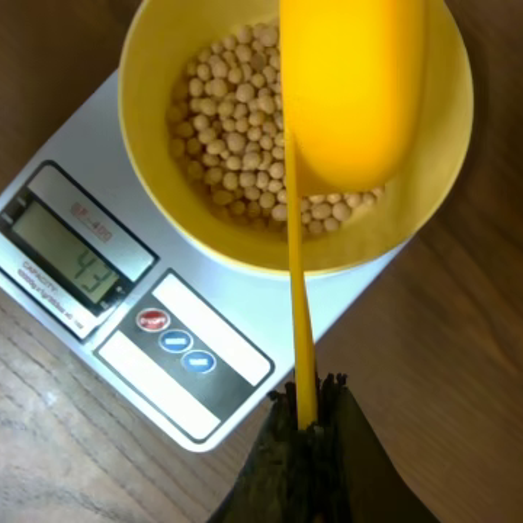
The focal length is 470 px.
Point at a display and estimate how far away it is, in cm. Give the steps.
Pixel: (39, 230)
Endpoints: (23, 214), (106, 289)
Size in the image = sqrt((106 - 23)**2 + (289 - 214)**2) = 112 px
Physical size ~ 5.0 cm
Depth = focal length * physical size / size in the image = 470 * 5.0 / 112 = 21.0 cm
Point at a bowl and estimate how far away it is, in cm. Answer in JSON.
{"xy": [176, 26], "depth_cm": 16.8}
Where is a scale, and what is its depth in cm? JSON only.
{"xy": [169, 318], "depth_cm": 21.8}
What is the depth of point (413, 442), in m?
0.248
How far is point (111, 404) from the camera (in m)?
0.236
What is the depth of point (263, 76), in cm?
19.0
